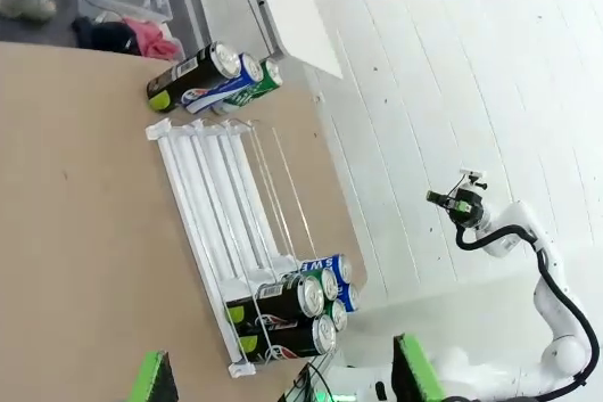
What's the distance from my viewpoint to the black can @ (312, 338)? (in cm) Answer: 52.6
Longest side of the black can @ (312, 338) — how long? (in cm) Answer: 13.6
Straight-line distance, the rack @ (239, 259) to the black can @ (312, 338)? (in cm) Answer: 19.1
